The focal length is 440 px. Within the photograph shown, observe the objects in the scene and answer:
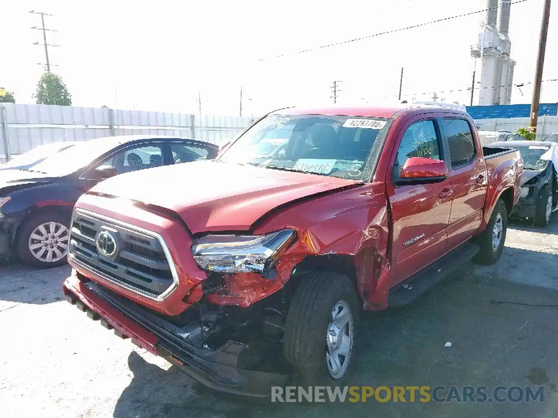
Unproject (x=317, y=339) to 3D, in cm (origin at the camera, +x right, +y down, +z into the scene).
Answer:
(23, 78, 264)

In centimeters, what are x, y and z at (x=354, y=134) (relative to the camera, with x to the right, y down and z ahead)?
(63, -62, 365)

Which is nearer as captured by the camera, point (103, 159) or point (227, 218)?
point (227, 218)

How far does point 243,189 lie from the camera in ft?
9.52

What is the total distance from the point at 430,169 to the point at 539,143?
25.2 ft

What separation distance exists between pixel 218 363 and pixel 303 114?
8.42 feet

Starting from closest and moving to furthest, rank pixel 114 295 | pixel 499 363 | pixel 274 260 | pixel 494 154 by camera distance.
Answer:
1. pixel 274 260
2. pixel 114 295
3. pixel 499 363
4. pixel 494 154

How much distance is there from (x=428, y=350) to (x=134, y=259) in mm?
2563

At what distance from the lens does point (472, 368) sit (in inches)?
136

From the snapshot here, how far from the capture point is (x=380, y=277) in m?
3.30

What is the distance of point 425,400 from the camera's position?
10.0 feet

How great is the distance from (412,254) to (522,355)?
121 centimetres

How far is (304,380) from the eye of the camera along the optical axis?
107 inches

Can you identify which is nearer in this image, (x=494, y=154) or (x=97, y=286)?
(x=97, y=286)

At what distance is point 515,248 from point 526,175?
2.09m

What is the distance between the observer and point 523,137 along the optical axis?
68.9 ft

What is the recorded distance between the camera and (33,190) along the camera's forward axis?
548 cm

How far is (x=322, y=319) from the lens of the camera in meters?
2.68

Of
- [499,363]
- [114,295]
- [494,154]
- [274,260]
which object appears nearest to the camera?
[274,260]

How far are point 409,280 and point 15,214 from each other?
4570 mm

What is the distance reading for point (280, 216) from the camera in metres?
2.52

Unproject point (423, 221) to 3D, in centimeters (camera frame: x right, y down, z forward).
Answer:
(124, 10, 379)
